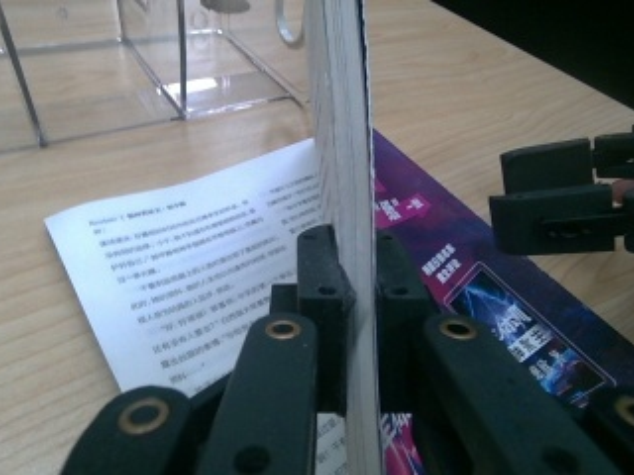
How long would a straight line from the white printed sheet at pixel [187, 268] to point [319, 299] be? (Unit: centimetres) A rough figure will do.
12 cm.
Give the depth of the white printed sheet at pixel [187, 268] relative to the camera. (Unit: centimetres) A rough figure will do.
18 cm.
Need depth of point [345, 117] from the camera. (Unit: centimetres) A rough figure will do.
8 cm.
Quick one: depth of point [619, 351]? (Unit: centimetres) A rough figure will do.
19 cm.
How far does the camera sit from point [10, 88]? (Unit: centimetres) A rough figure will do.
26 cm.
What's the depth of point [319, 299] in this frame? (Unit: centimetres) A rough figure will do.
8 cm.
Determine whether point [288, 420] or point [359, 430] is closer to the camera.
Point [288, 420].
